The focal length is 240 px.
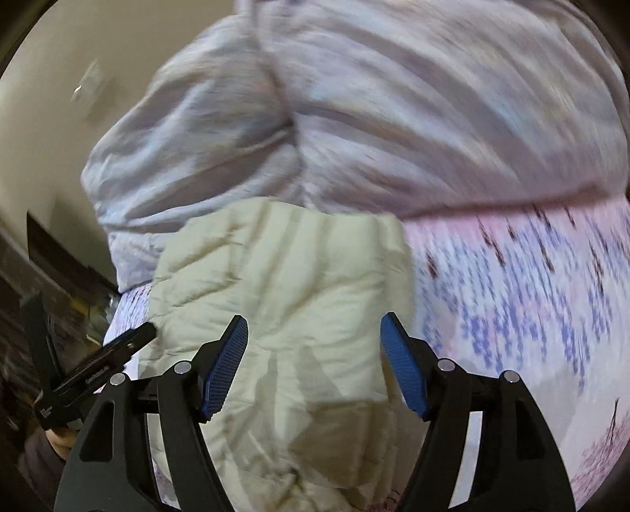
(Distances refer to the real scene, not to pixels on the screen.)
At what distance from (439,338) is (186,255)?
10.77 inches

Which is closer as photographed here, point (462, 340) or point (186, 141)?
point (462, 340)

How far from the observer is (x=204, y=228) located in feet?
0.784

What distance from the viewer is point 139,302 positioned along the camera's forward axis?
485 millimetres

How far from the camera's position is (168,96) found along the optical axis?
259 mm

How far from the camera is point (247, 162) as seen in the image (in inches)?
13.81

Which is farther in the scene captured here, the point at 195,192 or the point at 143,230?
the point at 143,230

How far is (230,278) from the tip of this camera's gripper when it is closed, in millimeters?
108

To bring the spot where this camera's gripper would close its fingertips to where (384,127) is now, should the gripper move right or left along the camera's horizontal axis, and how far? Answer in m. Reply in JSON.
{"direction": "right", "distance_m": 0.074}

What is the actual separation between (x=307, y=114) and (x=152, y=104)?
0.257 metres

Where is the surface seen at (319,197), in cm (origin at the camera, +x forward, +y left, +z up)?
(32.4, -0.7, 7.9)

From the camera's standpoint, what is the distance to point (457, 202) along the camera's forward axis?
26.3cm

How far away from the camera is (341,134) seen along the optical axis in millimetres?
266

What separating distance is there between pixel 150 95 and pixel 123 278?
0.515m

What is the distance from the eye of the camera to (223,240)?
0.726 feet

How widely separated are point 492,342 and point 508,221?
158 millimetres

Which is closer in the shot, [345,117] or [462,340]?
[462,340]

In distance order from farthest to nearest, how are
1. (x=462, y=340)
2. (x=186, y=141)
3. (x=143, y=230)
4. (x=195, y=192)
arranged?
(x=143, y=230)
(x=195, y=192)
(x=186, y=141)
(x=462, y=340)

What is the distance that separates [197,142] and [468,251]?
39.3 centimetres

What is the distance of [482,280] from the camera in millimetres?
214

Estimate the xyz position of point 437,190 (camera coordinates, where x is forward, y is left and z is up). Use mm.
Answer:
(257, -147, 78)

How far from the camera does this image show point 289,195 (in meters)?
0.373

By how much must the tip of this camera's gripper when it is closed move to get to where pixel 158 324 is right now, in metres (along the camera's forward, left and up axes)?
(0.088, 0.171, -0.038)

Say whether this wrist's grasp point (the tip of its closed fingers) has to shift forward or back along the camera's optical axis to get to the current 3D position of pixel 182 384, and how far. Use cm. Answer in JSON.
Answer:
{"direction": "back", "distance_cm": 6.6}

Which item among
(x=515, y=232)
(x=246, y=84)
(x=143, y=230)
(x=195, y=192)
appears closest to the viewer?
(x=515, y=232)

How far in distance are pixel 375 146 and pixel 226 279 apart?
0.215 metres

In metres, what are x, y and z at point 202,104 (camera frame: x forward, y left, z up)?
(0.268, 0.159, 0.214)
